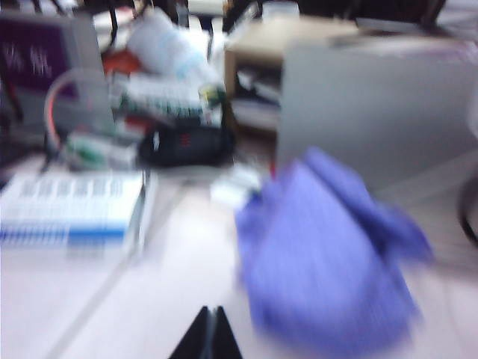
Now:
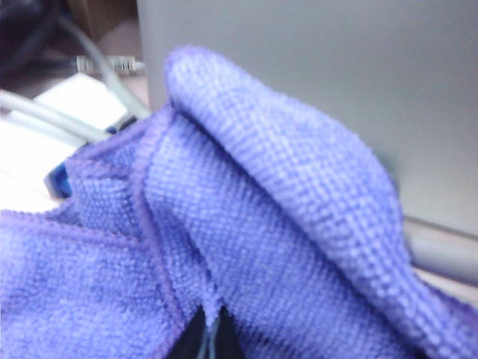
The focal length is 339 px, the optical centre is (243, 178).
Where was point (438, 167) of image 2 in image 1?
[397, 198]
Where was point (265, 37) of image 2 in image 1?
[323, 153]
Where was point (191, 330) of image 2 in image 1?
on the gripper
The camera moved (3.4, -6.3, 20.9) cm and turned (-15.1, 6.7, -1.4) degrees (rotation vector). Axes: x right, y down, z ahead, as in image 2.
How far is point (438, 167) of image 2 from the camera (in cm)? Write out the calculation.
In image 1: (397, 198)
Lens distortion: small
Corrected for the turn = (397, 198) rotated by (15.1, -6.7, 1.4) degrees = (354, 112)
Disparity in x = 354 - 438 = -84 px
Pixels from centre = 354 - 243 = 111 px
Depth = (focal length · move right - pixels from centre · move ahead) / disparity = (339 · 3.4 - 111 · 20.9) / (-84) = (1152.6 - 2319.9) / (-84) = -1167.3 / (-84) = 13.9 cm
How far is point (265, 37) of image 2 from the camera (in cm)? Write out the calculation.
In image 1: (323, 153)
Lens distortion: small
Corrected for the turn = (323, 153) rotated by (15.1, -6.7, 1.4) degrees = (287, 62)
Disparity in y = 62 - 37 = 25 px
Pixels from centre = 62 - 178 = -116 px
Depth = (focal length · move down - pixels from centre · move ahead) / disparity = (339 · (-6.3) - (-116) · 20.9) / 25 = (-2135.7 - (-2424.4)) / 25 = 288.7 / 25 = 11.5 cm
